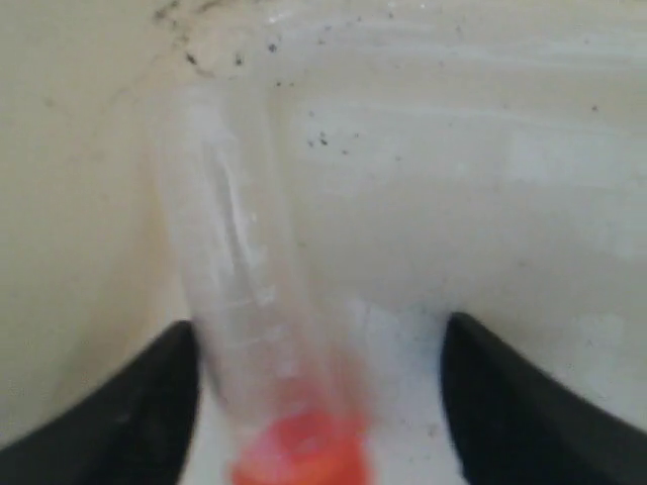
Q1. Compute the norm of the vector from the spot at pixel [339, 37] to the spot at pixel [173, 292]. Report lengths in mm. Digits only.
A1. 74

Q2. Compute the norm of the vector from the spot at pixel [636, 50] to the spot at pixel [190, 164]. Report lengths in mm. Digits only.
A2. 97

Q3. Compute the norm of the vector from the spot at pixel [586, 89] to the spot at pixel [228, 168]. Report lengths in mm. Digits only.
A3. 80

